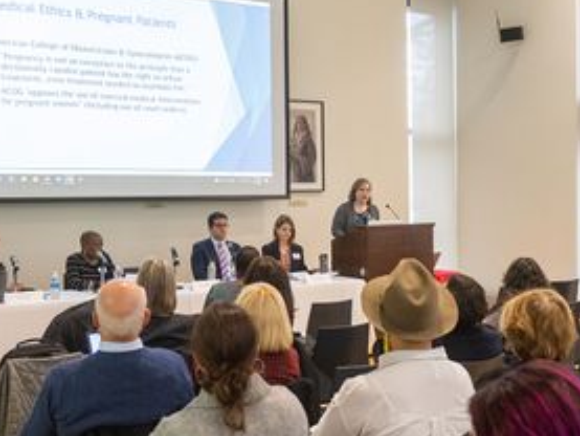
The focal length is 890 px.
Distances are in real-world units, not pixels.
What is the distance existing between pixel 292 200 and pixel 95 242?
9.57 feet

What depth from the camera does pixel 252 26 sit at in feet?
29.1

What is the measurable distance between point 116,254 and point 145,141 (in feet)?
3.61

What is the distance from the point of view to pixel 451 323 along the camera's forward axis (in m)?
2.54

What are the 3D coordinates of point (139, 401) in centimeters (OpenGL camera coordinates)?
(-43, -52, -257)

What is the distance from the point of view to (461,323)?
3.62m

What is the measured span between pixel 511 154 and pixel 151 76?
166 inches

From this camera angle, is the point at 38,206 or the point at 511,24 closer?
the point at 38,206

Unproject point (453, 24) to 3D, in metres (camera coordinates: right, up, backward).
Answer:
(2.00, 2.37, -10.78)

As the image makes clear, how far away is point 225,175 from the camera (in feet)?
28.9

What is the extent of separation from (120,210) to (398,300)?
20.6ft

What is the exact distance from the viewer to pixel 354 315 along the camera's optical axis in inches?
304

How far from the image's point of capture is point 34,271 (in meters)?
8.06

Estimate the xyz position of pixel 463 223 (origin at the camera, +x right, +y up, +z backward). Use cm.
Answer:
(211, -6, -1070)

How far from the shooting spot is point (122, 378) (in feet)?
8.43

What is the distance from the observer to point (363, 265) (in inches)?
290

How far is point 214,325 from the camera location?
218cm

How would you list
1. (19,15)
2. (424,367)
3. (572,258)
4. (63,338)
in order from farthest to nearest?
(572,258), (19,15), (63,338), (424,367)

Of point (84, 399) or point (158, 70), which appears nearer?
point (84, 399)

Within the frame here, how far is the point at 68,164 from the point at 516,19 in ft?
17.1

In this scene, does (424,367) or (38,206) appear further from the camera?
(38,206)

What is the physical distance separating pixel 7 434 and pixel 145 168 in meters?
5.30

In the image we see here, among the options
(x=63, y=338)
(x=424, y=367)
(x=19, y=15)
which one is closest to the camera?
(x=424, y=367)
